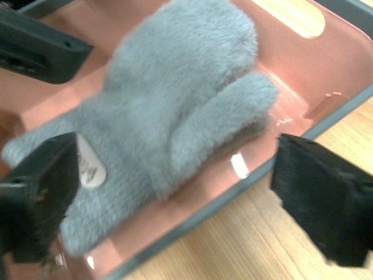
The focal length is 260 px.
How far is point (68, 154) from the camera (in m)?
0.087
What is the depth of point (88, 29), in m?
0.229
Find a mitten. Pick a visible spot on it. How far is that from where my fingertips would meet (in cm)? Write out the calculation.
Where the fingertips would meet: pixel (170, 151), depth ~ 11.2 cm
Mitten: pixel (178, 106), depth ~ 17.6 cm
Forward = object depth - fingertip depth = 17.6 - 11.2 = 6.4 cm
Right of the fingertips ~ 1.0 cm
Down from the fingertips ~ -2.7 cm
Distance = sqrt(forward**2 + right**2 + down**2) = sqrt(6.4**2 + 1.0**2 + (-2.7)**2) = 7.0 cm
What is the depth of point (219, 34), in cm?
18.9
